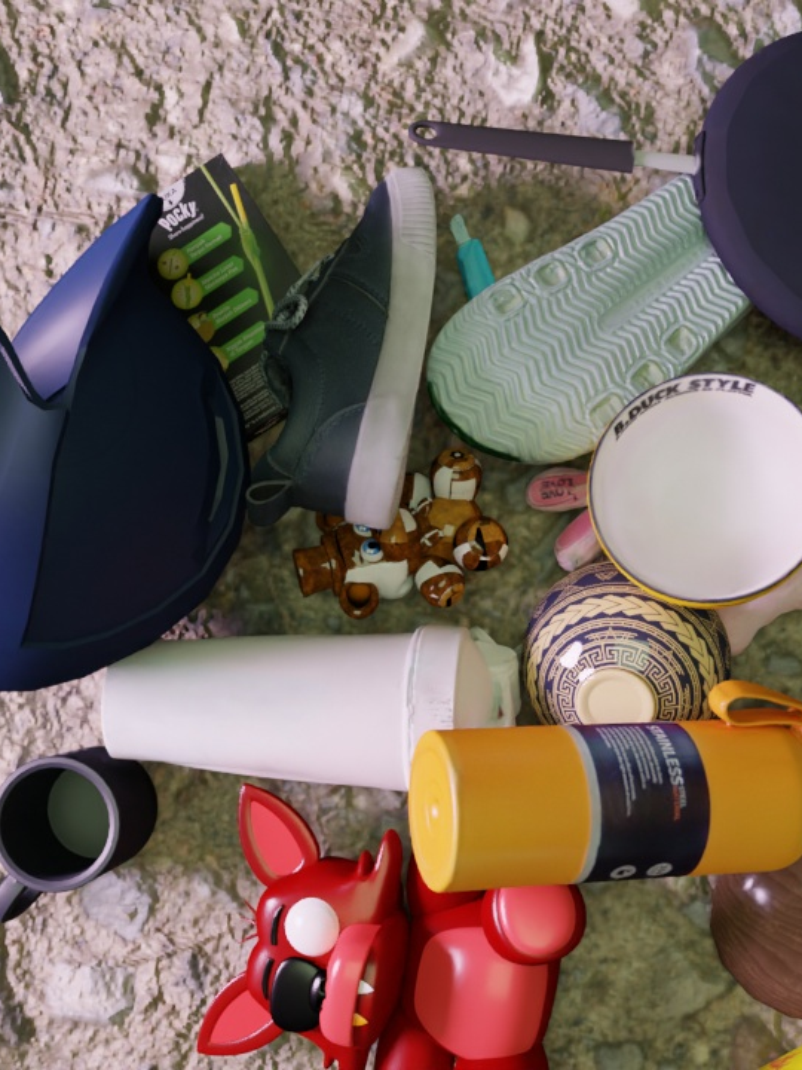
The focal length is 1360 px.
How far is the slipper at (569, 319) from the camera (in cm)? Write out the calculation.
Edge pixels: (447, 421), (722, 263)
Actual size parallel to the image plane ≈ 17.6 cm
Size in the image = √((722 − 447)² + (421 − 263)²) = 317 px
Distance = focal length × actual size / size in the image = 1360 × 17.6 / 317 = 75.5 cm
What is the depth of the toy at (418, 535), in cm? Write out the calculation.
Edge pixels: (296, 574), (481, 477)
Actual size parallel to the image plane ≈ 11.6 cm
Size in the image = √((481 − 296)² + (574 − 477)²) = 209 px
Distance = focal length × actual size / size in the image = 1360 × 11.6 / 209 = 75.5 cm
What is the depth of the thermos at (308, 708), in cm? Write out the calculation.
Edge pixels: (100, 727), (519, 703)
Actual size parallel to the image plane ≈ 22.9 cm
Size in the image = √((519 − 100)² + (727 − 703)²) = 420 px
Distance = focal length × actual size / size in the image = 1360 × 22.9 / 420 = 74.2 cm
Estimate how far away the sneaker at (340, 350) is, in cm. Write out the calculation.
Edge pixels: (397, 168), (354, 524)
Actual size parallel to the image plane ≈ 19.1 cm
Size in the image = √((397 − 354)² + (524 − 168)²) = 359 px
Distance = focal length × actual size / size in the image = 1360 × 19.1 / 359 = 72.4 cm
